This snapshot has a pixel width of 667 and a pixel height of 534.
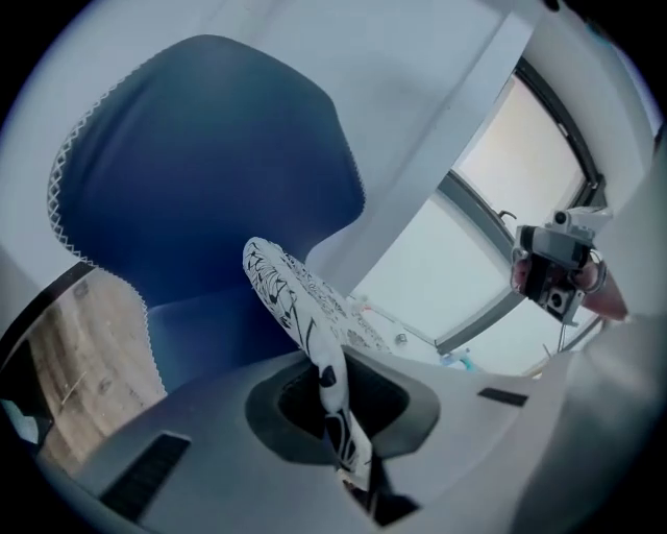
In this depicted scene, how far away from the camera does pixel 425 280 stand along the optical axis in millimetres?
856

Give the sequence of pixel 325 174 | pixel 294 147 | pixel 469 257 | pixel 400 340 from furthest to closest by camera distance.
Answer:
pixel 400 340
pixel 469 257
pixel 325 174
pixel 294 147

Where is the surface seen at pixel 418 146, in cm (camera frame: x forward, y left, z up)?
(31.9, -21.7, 31.4)

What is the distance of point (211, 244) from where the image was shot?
19.7 cm

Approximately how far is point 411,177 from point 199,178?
0.448 metres

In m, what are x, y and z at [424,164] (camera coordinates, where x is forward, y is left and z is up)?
(0.334, -0.235, 0.270)

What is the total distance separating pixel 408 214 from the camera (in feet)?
1.337

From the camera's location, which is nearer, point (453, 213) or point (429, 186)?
point (429, 186)

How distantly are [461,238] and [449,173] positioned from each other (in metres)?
0.337

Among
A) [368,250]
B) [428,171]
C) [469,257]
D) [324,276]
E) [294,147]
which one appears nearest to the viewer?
[294,147]

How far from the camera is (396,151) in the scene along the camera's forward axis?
34.5 centimetres

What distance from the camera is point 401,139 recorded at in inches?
12.78

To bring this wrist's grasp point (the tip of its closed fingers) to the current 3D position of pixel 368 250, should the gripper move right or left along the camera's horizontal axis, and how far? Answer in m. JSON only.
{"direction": "right", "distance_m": 0.102}

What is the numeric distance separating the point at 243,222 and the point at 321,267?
1.302ft

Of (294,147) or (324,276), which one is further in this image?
(324,276)

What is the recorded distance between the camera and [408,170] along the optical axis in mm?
357

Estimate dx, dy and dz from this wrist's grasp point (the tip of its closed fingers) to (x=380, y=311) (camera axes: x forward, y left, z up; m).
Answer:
(0.905, -0.304, -0.241)

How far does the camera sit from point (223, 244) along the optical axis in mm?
211

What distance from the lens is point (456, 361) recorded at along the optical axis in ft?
2.761

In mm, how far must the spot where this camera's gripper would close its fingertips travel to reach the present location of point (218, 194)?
222

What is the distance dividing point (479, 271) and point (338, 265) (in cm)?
84.1

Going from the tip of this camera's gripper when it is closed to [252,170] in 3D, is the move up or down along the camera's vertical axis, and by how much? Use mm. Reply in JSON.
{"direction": "up", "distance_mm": 187}

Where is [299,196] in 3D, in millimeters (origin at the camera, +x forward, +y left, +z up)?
(264, 62, 127)

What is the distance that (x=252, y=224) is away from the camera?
0.763 ft

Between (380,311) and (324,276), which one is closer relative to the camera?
(324,276)

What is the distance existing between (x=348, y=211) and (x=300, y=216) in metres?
0.114

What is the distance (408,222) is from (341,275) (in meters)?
0.296
